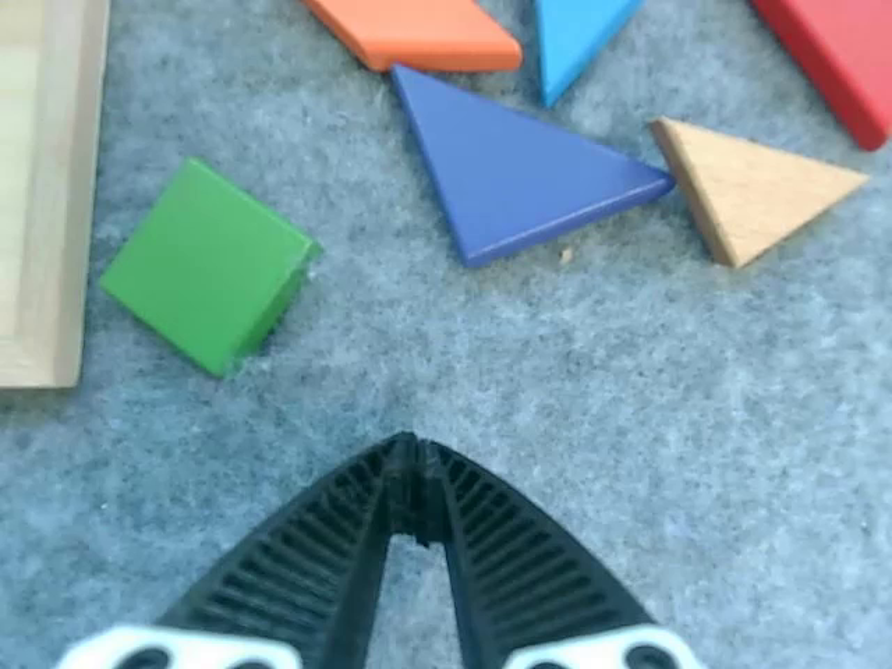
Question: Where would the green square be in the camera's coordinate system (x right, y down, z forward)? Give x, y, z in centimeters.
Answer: [-5.2, -1.5, 13.3]

